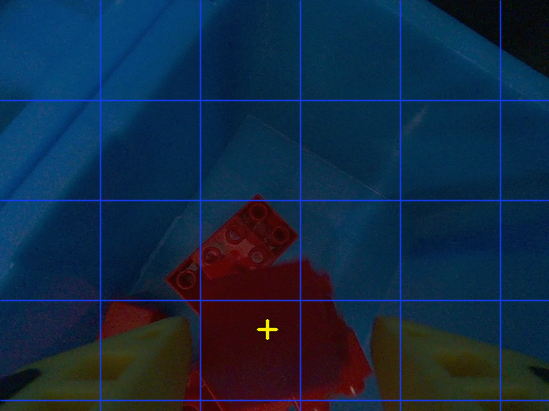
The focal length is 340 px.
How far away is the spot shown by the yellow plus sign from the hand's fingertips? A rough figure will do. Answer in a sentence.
From the fingertips, the distance to the spot shown by the yellow plus sign comes to 1 cm.
